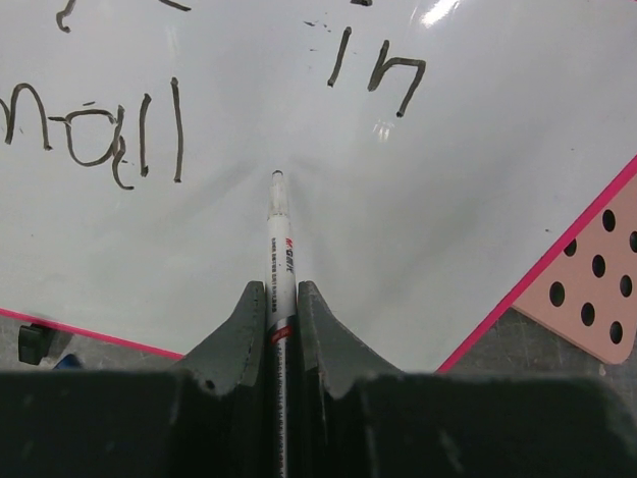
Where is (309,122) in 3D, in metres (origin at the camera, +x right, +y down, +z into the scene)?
(-0.004, -0.050, 0.191)

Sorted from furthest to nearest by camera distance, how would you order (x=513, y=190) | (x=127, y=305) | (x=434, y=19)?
(x=127, y=305) > (x=513, y=190) > (x=434, y=19)

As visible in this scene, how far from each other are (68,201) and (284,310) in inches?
6.58

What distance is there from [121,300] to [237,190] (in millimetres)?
116

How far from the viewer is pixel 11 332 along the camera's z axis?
0.294 meters

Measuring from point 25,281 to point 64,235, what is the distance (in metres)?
0.053

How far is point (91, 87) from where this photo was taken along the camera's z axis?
182 millimetres

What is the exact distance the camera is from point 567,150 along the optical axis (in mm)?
199

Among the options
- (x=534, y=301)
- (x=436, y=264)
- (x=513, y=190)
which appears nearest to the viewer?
(x=513, y=190)

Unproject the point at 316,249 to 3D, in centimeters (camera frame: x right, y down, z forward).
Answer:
(-0.2, 0.5, 23.6)

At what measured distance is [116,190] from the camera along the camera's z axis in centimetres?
21.5

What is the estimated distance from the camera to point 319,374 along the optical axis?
0.236ft

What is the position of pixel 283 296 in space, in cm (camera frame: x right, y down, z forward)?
(-1.0, 1.6, 12.0)

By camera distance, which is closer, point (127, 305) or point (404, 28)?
point (404, 28)

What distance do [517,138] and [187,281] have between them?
18.6cm

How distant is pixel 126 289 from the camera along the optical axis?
26.0 centimetres

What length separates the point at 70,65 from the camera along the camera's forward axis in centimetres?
17.6

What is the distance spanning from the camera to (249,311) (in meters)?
0.106

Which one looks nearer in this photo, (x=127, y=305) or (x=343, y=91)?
(x=343, y=91)

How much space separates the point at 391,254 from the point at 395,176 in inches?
1.85

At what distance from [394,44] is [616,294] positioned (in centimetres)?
34.1

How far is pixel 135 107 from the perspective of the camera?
187mm

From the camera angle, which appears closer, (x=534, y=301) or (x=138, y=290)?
(x=138, y=290)
